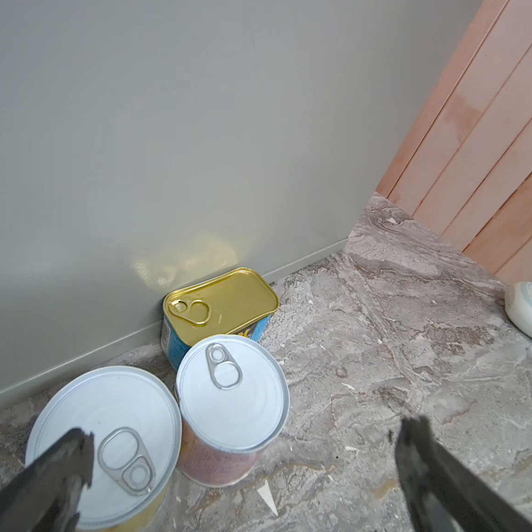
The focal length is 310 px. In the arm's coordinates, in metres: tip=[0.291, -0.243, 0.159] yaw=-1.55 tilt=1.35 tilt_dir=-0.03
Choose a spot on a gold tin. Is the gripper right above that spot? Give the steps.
Gold tin: at (219, 301)
Spot straight below the gripper: below the image
Gap right in the image ~ 0.006 m
Gap up in the image ~ 0.146 m
Image right, in the arm's axes = (cos(yaw), sin(yaw)) = (cos(-1.55), sin(-1.55)) = (0.021, -1.000)
Image up, in the arm's axes = (-sin(yaw), cos(yaw)) = (1.000, 0.021)
Move = gap right * image right + gap up * image up = 0.006 * (0.021, -1.000) + 0.146 * (1.000, 0.021) = (0.146, -0.003) m
Target = tip + move = (0.291, -0.243) + (0.146, -0.003) = (0.437, -0.246) m
Length of the move = sqrt(0.146**2 + (-0.003)**2) = 0.146 m
Lined up (within 0.02 m)? 0.146 >= 0.02, so no
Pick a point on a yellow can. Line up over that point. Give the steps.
Yellow can: at (103, 438)
Spot straight below the gripper: below the image
Gap right in the image ~ -0.052 m
Gap up in the image ~ 0.033 m
Image right, in the arm's axes = (cos(yaw), sin(yaw)) = (cos(-1.55), sin(-1.55)) = (0.021, -1.000)
Image up, in the arm's axes = (-sin(yaw), cos(yaw)) = (1.000, 0.021)
Move = gap right * image right + gap up * image up = -0.052 * (0.021, -1.000) + 0.033 * (1.000, 0.021) = (0.032, 0.053) m
Target = tip + move = (0.291, -0.243) + (0.032, 0.053) = (0.323, -0.190) m
Length of the move = sqrt(0.032**2 + 0.053**2) = 0.062 m
Lined up to begin with (within 0.02 m)? 0.062 >= 0.02, so no
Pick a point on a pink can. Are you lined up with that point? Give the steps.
Pink can: at (231, 399)
Spot straight below the gripper: below the image
Gap right in the image ~ 0.017 m
Gap up in the image ~ 0.061 m
Image right, in the arm's axes = (cos(yaw), sin(yaw)) = (cos(-1.55), sin(-1.55)) = (0.021, -1.000)
Image up, in the arm's axes = (-sin(yaw), cos(yaw)) = (1.000, 0.021)
Move = gap right * image right + gap up * image up = 0.017 * (0.021, -1.000) + 0.061 * (1.000, 0.021) = (0.061, -0.016) m
Target = tip + move = (0.291, -0.243) + (0.061, -0.016) = (0.352, -0.259) m
Length of the move = sqrt(0.061**2 + (-0.016)**2) = 0.063 m
Lined up (within 0.02 m)? 0.063 >= 0.02, so no
